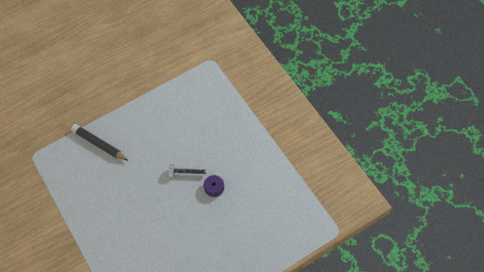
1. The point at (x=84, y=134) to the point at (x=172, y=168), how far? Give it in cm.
15.3 cm
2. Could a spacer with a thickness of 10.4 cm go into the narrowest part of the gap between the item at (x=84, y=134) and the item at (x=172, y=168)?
no
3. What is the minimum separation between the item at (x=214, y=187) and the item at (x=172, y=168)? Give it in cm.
0.7 cm
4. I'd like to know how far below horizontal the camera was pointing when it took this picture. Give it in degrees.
63°
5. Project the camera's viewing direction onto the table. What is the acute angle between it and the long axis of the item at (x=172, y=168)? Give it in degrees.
85°
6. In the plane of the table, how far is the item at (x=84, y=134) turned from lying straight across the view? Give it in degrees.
33°
